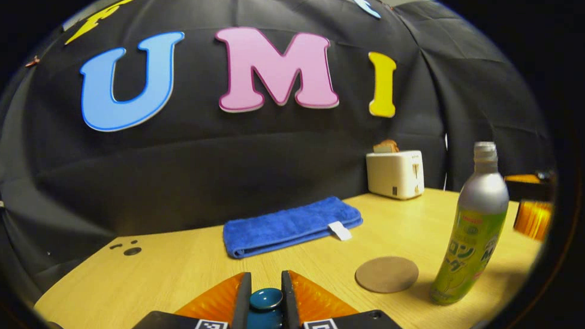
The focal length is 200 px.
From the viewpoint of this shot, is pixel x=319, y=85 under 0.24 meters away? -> nope
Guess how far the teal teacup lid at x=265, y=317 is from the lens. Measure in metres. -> The camera is 0.079 meters from the teal teacup lid at x=265, y=317.
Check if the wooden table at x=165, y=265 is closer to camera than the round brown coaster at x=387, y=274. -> nope
